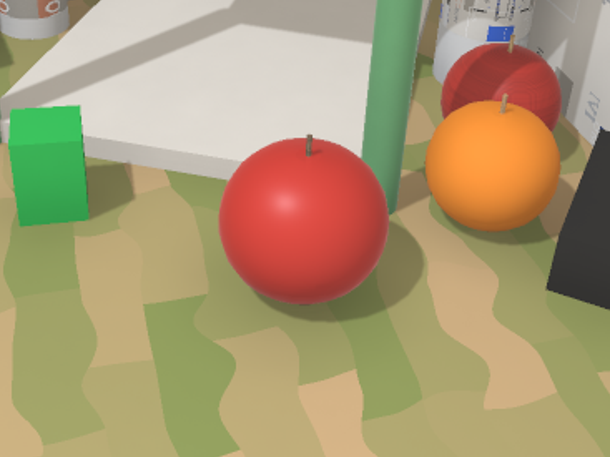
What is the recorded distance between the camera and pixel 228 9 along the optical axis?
2.181ft

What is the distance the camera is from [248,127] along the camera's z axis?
541 millimetres

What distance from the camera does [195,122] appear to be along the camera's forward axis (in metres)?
0.543

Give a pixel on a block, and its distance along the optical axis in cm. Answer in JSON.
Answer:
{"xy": [49, 165], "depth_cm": 46.5}

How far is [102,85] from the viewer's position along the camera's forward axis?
57.0cm

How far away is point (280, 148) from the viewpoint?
423mm

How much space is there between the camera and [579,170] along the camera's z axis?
548 millimetres

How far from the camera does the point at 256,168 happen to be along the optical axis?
416mm

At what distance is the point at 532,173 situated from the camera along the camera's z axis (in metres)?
0.457
